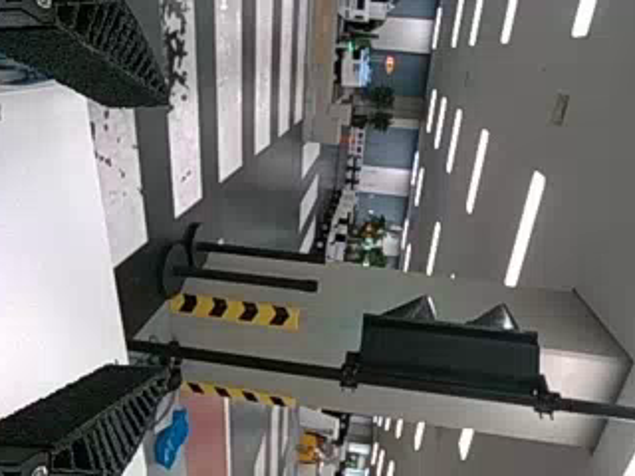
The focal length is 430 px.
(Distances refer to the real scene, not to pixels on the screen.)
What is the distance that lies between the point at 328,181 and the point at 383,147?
410.2 centimetres

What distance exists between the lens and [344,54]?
843.2cm

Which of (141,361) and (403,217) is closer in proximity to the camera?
(141,361)

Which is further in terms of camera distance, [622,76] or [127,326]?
[622,76]

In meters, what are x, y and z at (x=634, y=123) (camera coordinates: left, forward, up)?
(-1.966, 2.578, 0.709)

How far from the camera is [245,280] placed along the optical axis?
2.50 metres

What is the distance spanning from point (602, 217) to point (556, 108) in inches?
52.77

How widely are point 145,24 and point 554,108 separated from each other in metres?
3.37

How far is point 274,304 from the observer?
2682 millimetres

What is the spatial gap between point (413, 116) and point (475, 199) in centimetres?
837.3

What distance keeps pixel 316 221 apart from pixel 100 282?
9.10m

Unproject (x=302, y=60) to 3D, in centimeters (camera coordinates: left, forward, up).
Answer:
(19.2, 574.8, 238.2)

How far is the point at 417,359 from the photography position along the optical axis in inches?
68.20

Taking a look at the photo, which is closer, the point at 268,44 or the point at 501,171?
the point at 268,44

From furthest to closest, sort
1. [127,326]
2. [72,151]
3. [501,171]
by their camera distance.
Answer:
[501,171], [127,326], [72,151]

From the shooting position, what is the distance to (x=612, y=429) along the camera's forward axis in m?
2.39

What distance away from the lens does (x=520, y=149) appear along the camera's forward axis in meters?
4.55

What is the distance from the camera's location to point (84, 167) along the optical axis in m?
0.59

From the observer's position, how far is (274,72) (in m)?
4.44

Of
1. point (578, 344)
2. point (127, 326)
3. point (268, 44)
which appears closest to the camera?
point (127, 326)

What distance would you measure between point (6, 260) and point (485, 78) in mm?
7057

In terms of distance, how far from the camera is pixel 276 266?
10.622 ft

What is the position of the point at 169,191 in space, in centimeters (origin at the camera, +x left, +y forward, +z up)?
(83.8, 247.4, 26.6)
